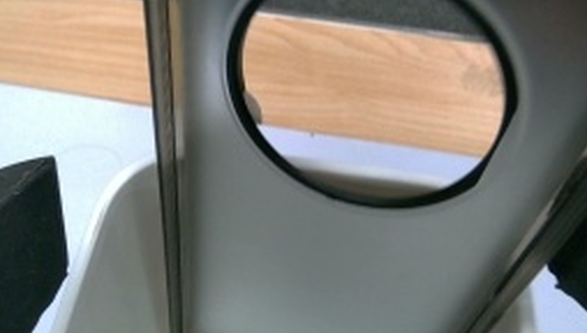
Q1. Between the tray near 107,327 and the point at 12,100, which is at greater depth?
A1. point at 12,100

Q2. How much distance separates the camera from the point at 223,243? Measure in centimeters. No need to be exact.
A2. 12

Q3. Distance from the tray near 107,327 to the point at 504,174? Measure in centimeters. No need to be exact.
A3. 10

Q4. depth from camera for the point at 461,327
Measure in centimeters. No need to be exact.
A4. 11

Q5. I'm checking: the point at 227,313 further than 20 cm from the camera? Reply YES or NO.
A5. NO

